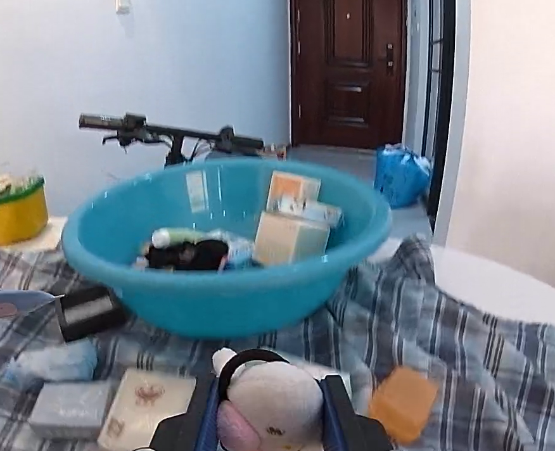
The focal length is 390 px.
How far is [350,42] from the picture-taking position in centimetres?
367.4

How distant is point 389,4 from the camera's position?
3.395 metres

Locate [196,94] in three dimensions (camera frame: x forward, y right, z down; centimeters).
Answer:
(192.8, -41.0, -69.5)

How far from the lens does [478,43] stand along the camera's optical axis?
3.948 ft

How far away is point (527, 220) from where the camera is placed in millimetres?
1409

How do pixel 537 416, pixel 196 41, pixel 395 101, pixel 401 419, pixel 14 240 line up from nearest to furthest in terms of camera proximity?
pixel 401 419 < pixel 537 416 < pixel 14 240 < pixel 196 41 < pixel 395 101

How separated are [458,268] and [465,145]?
1101 mm

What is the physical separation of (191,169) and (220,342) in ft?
0.919

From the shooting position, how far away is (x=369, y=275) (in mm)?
416

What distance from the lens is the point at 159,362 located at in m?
0.300

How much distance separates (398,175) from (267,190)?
2.224 metres

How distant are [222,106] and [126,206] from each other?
1.958 metres

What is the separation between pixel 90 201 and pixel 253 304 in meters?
0.255

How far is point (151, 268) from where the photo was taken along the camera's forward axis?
1.374 ft

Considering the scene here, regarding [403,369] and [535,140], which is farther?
[535,140]

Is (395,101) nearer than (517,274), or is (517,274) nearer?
(517,274)

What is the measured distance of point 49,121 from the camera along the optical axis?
0.990m

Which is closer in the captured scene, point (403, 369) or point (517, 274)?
point (403, 369)

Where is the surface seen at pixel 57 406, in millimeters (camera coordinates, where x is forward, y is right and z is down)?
(236, -166, 131)

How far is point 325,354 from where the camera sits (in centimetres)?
31.3

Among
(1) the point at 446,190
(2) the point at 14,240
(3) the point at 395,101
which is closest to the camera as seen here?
(2) the point at 14,240

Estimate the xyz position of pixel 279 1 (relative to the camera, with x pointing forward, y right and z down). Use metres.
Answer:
(3.274, 0.037, -2.146)

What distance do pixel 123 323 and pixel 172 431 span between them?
1.031 feet
